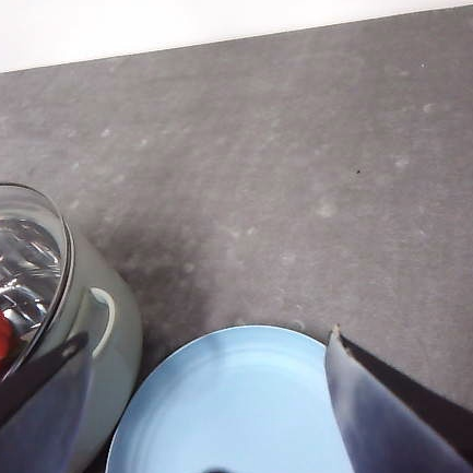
How far is the blue plate near (x=236, y=404) beyond where the jaws currently end, along the gripper axis?
[A] 205.5 centimetres
[B] 43.3 centimetres
[C] 94.3 centimetres
[D] 19.9 centimetres
[D] 19.9 centimetres
On the wrist camera, does the arm need to shift up or down to be pointed dead at the blue plate near (x=236, y=404)?
[A] down
[B] up
[A] down
The gripper must shift which way to line up with the blue plate near (x=236, y=404), left or right?
[A] right
[B] left
[A] right
